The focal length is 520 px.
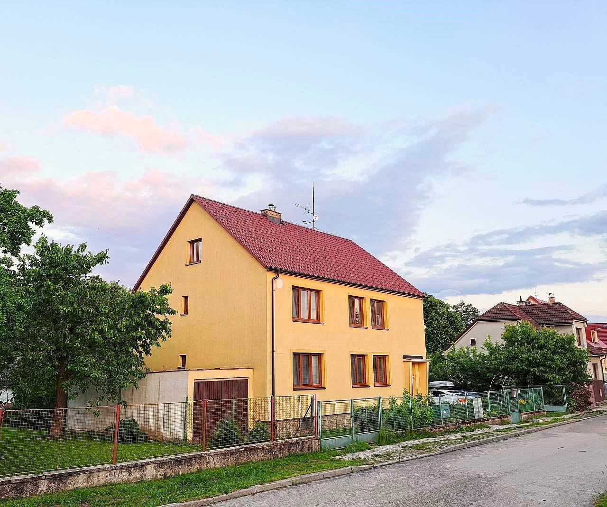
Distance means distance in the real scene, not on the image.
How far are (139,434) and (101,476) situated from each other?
7.50ft

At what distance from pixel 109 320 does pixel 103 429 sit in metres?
4.87

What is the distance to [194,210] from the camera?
23.3 m

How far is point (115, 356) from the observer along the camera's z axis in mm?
17891

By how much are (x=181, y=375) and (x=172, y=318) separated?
6.21 metres

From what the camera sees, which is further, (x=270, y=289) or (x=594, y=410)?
(x=594, y=410)

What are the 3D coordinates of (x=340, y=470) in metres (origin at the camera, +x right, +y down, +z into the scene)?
(0.92, 5.47, 13.11)

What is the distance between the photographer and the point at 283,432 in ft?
58.2

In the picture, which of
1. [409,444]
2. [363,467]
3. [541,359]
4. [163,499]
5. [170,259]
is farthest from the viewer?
[541,359]

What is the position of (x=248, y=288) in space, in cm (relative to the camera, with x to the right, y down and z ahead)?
(-215, 136, 2031)

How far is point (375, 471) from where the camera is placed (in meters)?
13.2

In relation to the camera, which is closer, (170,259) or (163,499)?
(163,499)

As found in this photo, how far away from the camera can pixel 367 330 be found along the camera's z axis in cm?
2389

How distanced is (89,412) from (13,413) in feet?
24.8

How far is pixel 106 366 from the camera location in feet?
57.1

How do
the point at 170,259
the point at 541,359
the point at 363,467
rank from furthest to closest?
the point at 541,359, the point at 170,259, the point at 363,467

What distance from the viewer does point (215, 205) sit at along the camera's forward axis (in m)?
23.2

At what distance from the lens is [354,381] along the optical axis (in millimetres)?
22797

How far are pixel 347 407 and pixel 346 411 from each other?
154mm

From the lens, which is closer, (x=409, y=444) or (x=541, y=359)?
(x=409, y=444)

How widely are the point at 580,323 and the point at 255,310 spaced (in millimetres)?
33688

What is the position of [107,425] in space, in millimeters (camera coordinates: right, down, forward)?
(-5272, 4635, 14016)

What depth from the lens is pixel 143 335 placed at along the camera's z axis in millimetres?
18781
